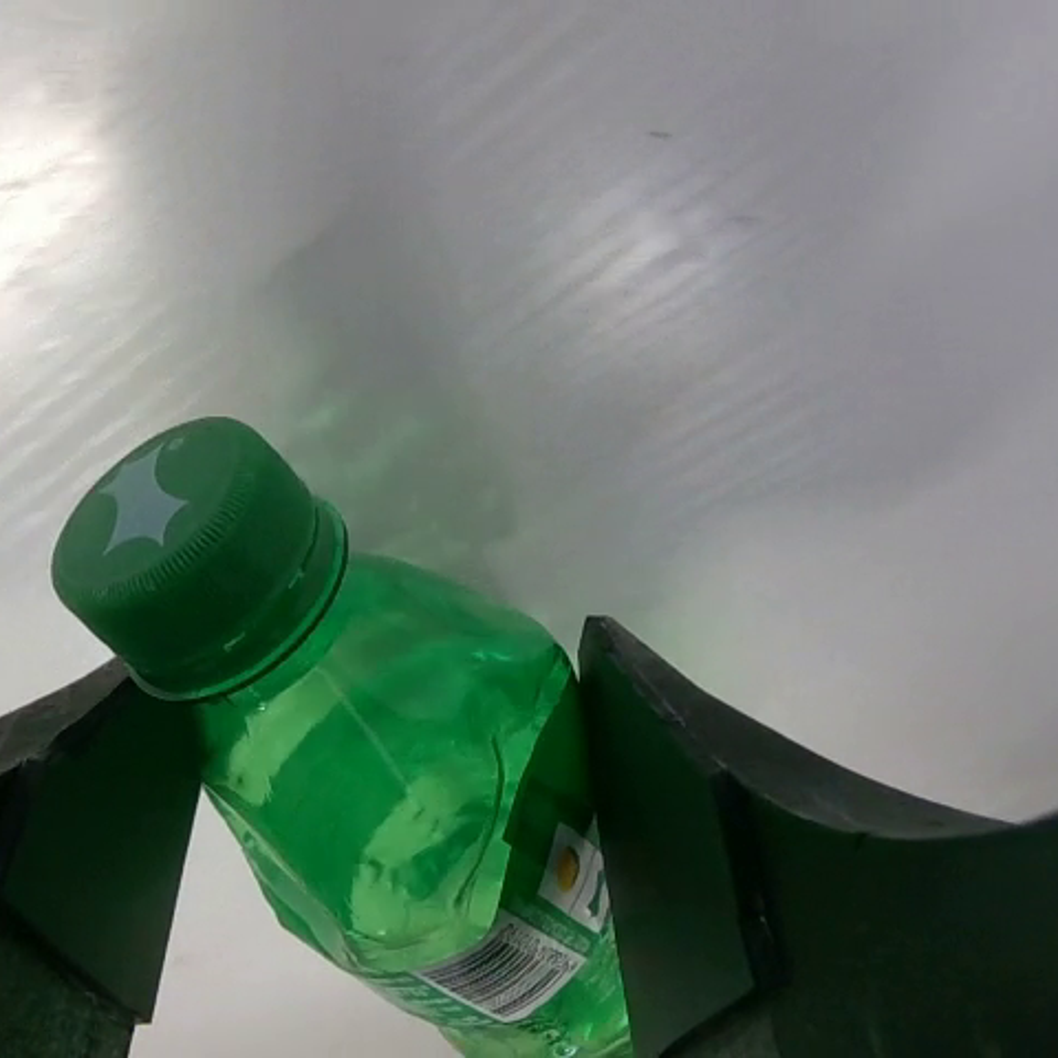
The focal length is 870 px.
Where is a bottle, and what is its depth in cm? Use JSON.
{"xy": [395, 776], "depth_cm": 10.4}
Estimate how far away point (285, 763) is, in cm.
10.7
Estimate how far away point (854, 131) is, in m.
0.14
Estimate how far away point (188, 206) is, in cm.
13.3
